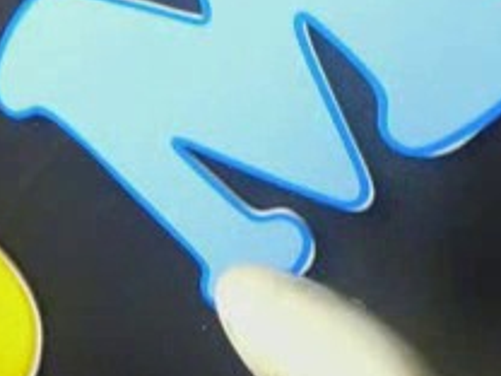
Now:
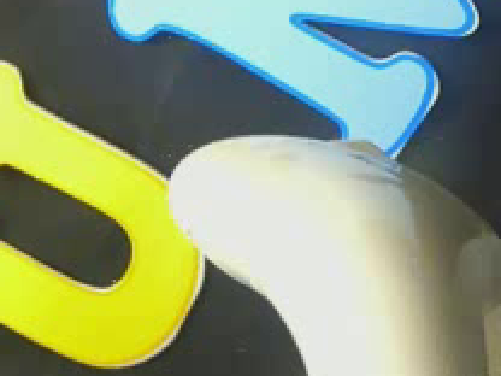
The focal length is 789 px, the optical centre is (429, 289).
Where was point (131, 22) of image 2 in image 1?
[10, 95]
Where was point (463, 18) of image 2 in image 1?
[357, 191]
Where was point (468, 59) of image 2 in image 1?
[352, 234]
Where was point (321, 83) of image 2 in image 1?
[191, 218]
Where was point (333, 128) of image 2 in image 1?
[195, 268]
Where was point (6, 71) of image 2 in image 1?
out of view
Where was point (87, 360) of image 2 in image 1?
out of view
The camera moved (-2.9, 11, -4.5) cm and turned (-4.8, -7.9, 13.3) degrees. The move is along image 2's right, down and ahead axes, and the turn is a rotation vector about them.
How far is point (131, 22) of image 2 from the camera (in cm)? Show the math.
In image 1: (10, 95)
Lens distortion: too large to triangulate
Depth ~ 57.6 cm
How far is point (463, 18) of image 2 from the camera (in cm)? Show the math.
In image 1: (357, 191)
Lens distortion: too large to triangulate
Depth ~ 54.3 cm
